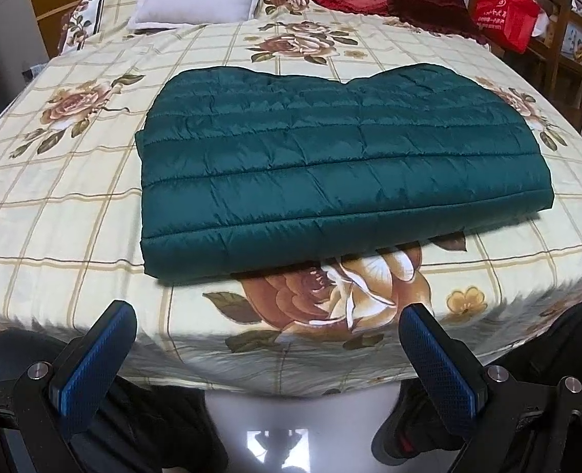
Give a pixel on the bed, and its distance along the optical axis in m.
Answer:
[67,203], 0.335 m

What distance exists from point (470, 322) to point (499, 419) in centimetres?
28.1

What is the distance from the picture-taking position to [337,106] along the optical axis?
12.17 inches

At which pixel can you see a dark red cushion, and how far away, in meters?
(431, 1), 0.998 meters

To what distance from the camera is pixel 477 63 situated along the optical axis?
685 mm

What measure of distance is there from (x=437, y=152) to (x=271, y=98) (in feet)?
0.594

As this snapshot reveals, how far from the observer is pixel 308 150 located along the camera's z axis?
26.5 cm

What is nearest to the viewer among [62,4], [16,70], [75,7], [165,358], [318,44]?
[165,358]

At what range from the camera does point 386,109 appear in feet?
1.010

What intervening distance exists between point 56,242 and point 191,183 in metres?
0.207

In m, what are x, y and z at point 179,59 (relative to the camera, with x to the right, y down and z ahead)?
(-0.245, -0.398, 0.598)

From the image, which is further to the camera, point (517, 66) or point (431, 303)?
point (517, 66)

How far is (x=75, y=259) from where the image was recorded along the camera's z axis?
28.9 cm

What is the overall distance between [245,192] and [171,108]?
0.496 ft

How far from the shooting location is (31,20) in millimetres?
847

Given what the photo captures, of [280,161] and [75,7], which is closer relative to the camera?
[280,161]

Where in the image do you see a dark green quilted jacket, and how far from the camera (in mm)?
[338, 167], 258 mm

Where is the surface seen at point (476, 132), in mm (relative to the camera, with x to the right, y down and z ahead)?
(211, -113, 298)

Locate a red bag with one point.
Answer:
[507, 14]

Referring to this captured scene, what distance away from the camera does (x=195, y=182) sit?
25.4cm

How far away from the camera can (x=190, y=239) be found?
244mm
